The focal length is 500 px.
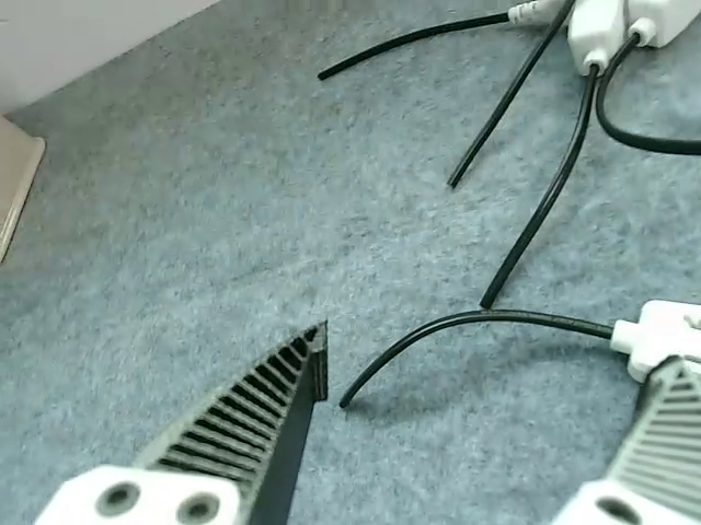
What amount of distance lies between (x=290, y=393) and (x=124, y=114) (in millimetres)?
343

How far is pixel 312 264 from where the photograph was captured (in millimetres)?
254

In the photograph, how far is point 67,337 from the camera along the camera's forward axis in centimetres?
30.5

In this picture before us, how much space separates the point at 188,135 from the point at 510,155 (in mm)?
215

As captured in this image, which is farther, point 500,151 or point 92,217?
point 92,217

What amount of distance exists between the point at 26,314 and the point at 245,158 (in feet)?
0.58

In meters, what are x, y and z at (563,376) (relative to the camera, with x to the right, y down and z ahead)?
(0.085, 0.046, 0.192)

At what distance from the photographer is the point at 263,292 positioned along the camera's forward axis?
0.849ft

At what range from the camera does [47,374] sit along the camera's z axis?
298 mm

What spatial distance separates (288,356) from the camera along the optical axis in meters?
0.12

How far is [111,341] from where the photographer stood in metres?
0.29

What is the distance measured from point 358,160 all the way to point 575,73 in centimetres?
11.4

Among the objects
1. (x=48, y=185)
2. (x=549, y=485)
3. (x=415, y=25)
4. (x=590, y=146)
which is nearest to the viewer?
(x=549, y=485)

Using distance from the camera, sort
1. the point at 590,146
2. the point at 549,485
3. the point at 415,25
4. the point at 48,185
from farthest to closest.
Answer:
the point at 48,185
the point at 415,25
the point at 590,146
the point at 549,485

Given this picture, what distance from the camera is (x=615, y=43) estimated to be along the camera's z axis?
22.1cm

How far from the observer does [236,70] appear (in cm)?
35.1

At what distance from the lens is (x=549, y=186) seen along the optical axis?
223 mm

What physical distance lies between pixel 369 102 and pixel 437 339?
0.479 ft

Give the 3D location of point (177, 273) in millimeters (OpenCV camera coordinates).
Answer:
(-96, 10, 290)

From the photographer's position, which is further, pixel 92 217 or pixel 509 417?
pixel 92 217

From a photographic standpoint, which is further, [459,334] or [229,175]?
[229,175]

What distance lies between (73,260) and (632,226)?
0.32 metres

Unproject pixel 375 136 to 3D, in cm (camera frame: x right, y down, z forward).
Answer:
(1.8, -6.6, 27.3)
